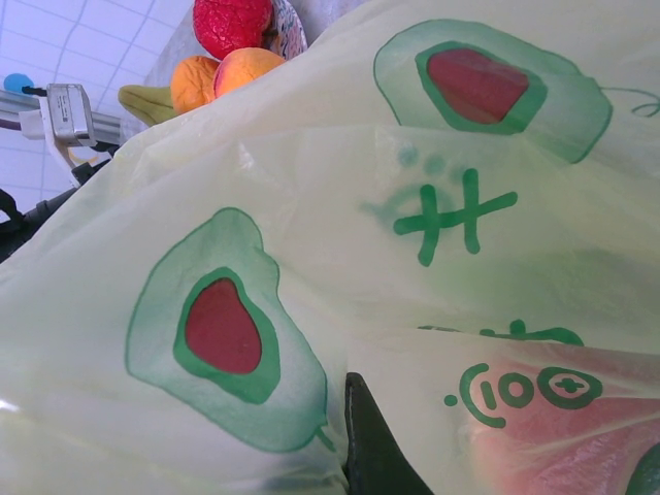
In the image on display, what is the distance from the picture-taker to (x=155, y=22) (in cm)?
58.2

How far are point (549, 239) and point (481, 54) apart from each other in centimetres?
8.0

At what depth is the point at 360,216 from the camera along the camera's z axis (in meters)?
0.170

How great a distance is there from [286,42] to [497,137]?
237mm

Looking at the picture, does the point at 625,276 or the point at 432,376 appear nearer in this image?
the point at 625,276

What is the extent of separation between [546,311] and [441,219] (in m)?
0.054

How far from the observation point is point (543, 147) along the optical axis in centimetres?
15.5

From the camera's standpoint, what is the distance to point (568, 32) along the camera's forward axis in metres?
0.163

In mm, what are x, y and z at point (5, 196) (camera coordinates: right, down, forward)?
(-249, -39, 303)

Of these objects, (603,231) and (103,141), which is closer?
(603,231)

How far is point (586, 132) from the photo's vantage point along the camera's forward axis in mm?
150

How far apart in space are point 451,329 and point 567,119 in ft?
0.311

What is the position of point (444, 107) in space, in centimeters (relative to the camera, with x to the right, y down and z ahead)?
(4.5, -5.7, 16.2)

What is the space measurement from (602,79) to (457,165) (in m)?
0.062

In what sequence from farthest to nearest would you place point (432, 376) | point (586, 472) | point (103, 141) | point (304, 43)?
point (103, 141), point (304, 43), point (432, 376), point (586, 472)

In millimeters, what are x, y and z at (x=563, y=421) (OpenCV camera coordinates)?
(84, 63, 146)

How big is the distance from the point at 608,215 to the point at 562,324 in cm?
4.3

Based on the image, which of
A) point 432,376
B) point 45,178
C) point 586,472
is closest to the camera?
point 586,472

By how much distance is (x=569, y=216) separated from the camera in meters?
0.150

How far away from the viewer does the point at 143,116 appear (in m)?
0.403

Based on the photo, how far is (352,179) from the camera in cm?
16.8

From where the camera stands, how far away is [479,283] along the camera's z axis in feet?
0.540
